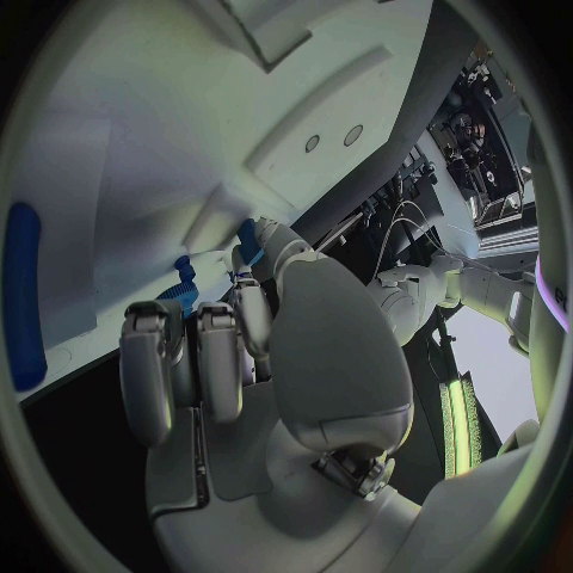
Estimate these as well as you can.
In this picture, how far from the camera is point [211, 282]?
22.2 cm.
distance camera point [297, 147]
9.1 cm.
Say the depth of point [315, 177].
14.6 cm.
How far off is point [407, 186] from whoever took this picture?
102.3 cm.
Who is nearer to the camera, point [239, 172] or point [396, 190]?
Point [239, 172].
Checking: how far is point [153, 260] from my camera right now?
9.4 cm.
Give an estimate of the distance between point [239, 172] and point [396, 190].
76.3 cm.
